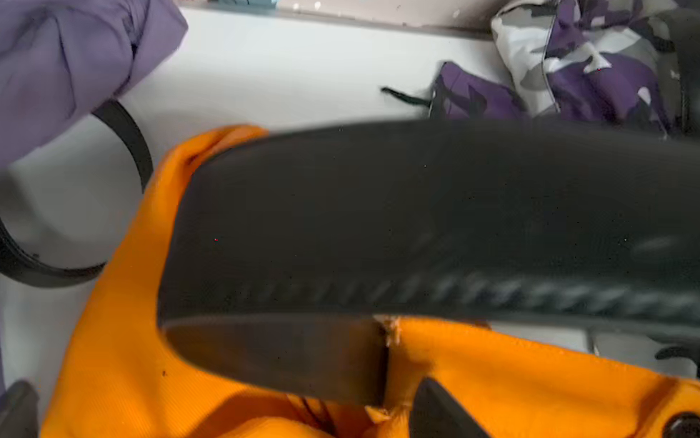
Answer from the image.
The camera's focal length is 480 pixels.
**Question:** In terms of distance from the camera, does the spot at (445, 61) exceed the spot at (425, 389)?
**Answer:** Yes.

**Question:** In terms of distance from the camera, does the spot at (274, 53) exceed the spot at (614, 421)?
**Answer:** Yes.

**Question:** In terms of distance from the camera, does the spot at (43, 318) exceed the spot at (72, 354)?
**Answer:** Yes.

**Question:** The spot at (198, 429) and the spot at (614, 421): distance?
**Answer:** Around 17.2 centimetres.

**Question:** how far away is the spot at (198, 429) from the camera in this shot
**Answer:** Around 23.0 centimetres.

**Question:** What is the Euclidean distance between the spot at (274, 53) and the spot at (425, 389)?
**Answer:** Around 44.9 centimetres.

